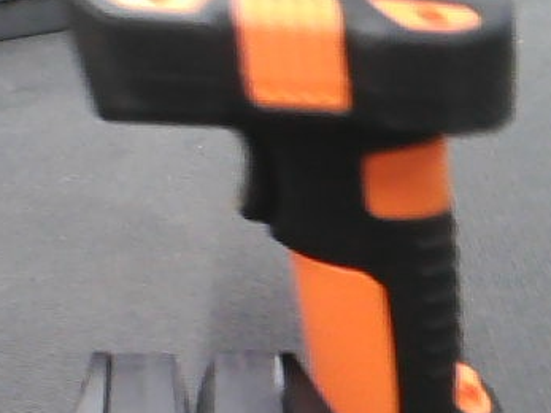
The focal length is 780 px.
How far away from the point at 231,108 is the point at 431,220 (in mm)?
63

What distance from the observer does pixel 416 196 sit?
199 millimetres

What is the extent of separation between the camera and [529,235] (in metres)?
0.38

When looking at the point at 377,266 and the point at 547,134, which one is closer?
the point at 377,266

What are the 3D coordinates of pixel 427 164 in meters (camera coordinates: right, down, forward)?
(0.037, -0.010, 0.197)

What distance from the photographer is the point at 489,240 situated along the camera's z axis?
0.38 metres

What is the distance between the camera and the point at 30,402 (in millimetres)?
310

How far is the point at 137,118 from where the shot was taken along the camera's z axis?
0.562ft

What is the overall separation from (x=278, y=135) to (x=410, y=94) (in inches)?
1.35

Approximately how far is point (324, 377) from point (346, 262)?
4.2 cm

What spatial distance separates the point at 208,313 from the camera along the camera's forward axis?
1.148 feet

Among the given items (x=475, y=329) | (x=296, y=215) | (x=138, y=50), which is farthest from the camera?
(x=475, y=329)

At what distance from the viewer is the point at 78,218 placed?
1.446 feet

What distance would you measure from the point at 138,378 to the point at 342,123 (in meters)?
0.09

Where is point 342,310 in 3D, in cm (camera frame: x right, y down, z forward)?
(1.8, 2.8, 21.4)

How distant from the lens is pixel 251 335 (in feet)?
1.09

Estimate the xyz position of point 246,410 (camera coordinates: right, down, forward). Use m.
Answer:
(-0.004, 0.026, 0.098)

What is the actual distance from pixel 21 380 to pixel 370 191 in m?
0.20

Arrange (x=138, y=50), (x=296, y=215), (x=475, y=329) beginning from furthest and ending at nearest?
(x=475, y=329) > (x=296, y=215) > (x=138, y=50)

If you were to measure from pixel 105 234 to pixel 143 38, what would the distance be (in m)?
0.27

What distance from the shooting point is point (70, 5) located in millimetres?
169

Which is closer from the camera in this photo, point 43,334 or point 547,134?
point 43,334

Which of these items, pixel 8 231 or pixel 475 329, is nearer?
pixel 475 329
